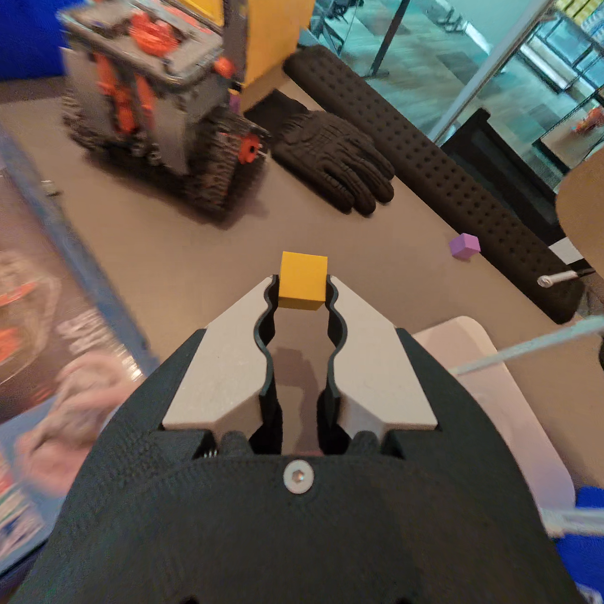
Operator: Depth reading at point (28, 13), in m? A rough figure will do. Leave out the unit.
Robot: 0.23
Operator: Who is nearer to the camera, point (500, 319) or point (503, 424)?
Robot: point (503, 424)
Operator: Find the depth of point (505, 375). Give it in m. A rough figure will do. Leave out the unit.
Robot: 0.31
Operator: Depth comparison between point (401, 381) and point (506, 199): which is farther?
Robot: point (506, 199)
Operator: What's the distance to point (549, 340) from the camera position, in m? A rough figure will do. Leave out the unit.
Robot: 0.19
